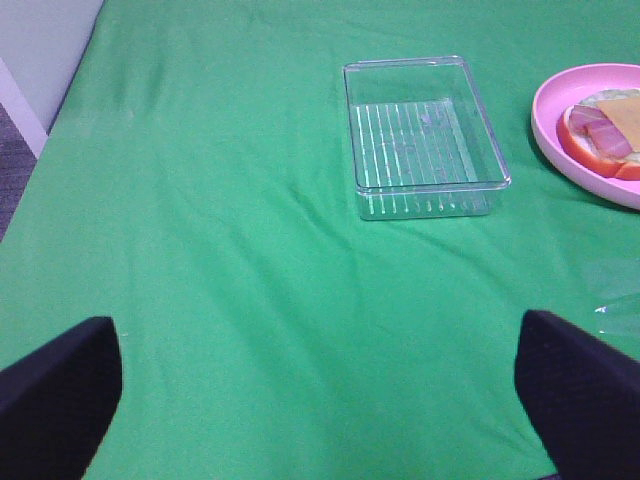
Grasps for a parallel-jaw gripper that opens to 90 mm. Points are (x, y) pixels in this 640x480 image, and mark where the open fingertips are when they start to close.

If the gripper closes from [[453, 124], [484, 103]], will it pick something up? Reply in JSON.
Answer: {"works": true}

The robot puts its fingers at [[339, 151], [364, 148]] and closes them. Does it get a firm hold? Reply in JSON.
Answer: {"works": true}

